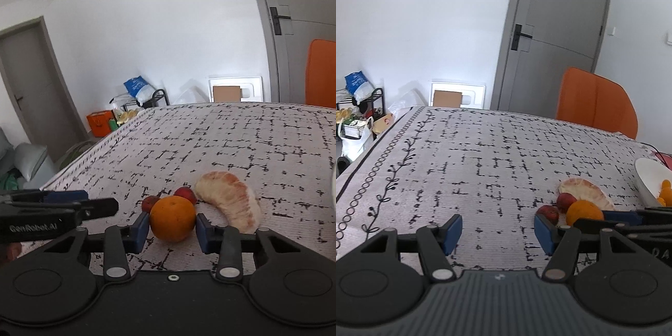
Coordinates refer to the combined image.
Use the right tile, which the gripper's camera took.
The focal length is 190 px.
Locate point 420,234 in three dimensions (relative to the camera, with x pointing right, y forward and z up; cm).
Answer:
(-4.2, 8.6, -3.3)

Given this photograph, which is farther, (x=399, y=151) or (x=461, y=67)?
(x=461, y=67)

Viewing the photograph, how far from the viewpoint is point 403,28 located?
3.661 ft

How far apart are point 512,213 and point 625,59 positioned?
5.089 feet

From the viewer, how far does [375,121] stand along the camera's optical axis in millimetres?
1329

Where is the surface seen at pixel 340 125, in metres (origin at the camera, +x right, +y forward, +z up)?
(-1.322, 1.103, 0.356)

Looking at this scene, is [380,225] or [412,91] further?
[412,91]

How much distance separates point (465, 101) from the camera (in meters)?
1.568

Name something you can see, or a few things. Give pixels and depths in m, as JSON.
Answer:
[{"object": "rack", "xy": [377, 96], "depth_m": 1.327}, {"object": "orange chair", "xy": [596, 102], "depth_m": 0.754}, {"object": "grey door", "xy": [547, 52], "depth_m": 1.393}]

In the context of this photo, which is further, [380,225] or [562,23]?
[562,23]

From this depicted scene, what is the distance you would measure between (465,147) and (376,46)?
5.596 ft

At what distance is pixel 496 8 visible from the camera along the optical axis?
3.743ft

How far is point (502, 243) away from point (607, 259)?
0.122 metres

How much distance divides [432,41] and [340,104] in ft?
3.363

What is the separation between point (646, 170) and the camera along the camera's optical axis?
31.3 centimetres

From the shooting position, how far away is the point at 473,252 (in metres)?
0.157

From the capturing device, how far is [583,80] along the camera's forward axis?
68.3cm

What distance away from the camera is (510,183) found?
240mm
